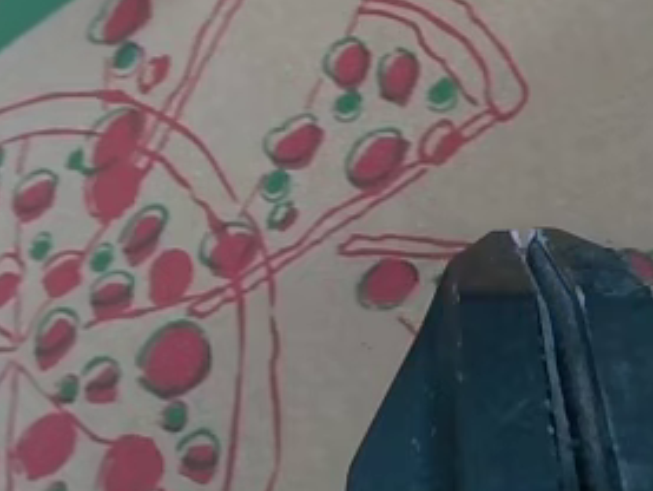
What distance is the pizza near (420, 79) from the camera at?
12.6 cm.
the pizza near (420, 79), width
3.7 cm.
